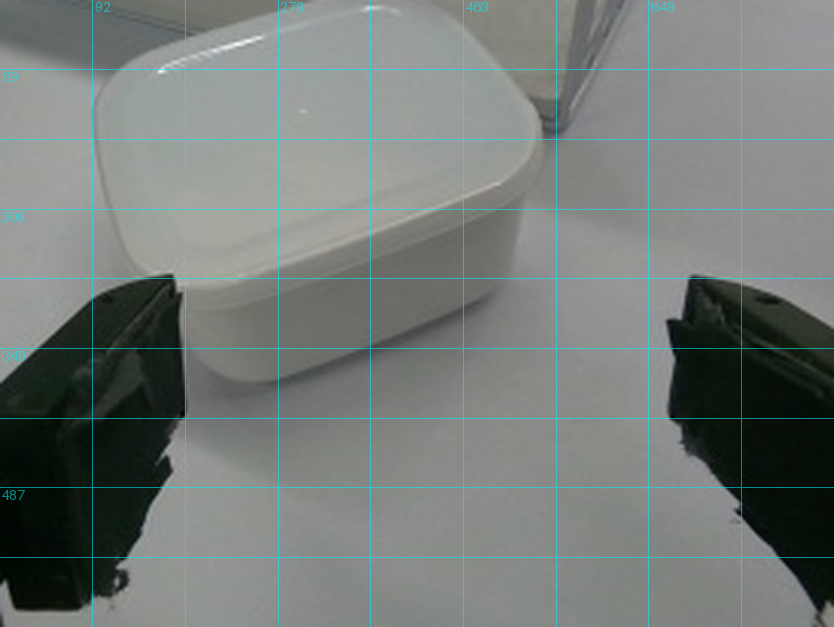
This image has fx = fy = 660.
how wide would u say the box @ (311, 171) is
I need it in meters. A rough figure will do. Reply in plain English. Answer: About 0.12 m across.
